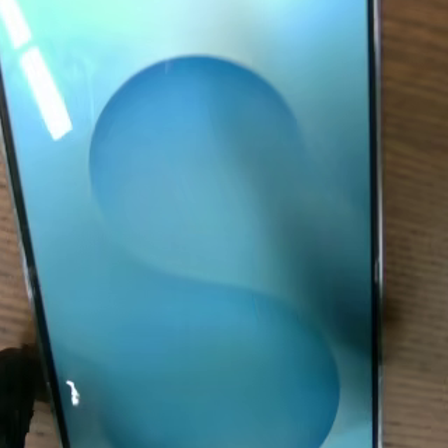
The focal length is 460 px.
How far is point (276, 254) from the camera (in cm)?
9.8
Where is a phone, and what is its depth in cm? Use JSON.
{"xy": [185, 72], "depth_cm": 8.7}
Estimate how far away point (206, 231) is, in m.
0.094
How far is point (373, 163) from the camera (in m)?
0.099
